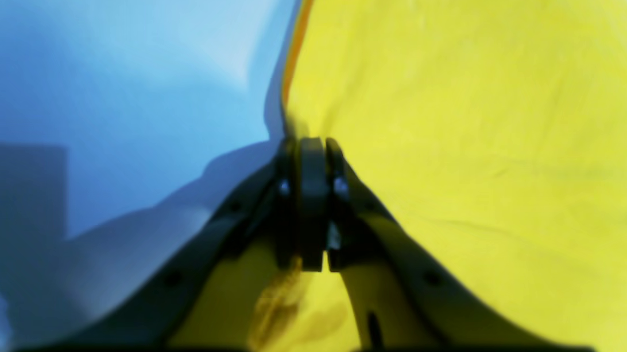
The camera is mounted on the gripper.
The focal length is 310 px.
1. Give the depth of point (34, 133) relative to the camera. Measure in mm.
101 millimeters
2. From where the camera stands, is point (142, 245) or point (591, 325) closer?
point (142, 245)
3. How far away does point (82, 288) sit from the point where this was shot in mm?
108 millimeters
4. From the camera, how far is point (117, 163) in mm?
108 millimeters
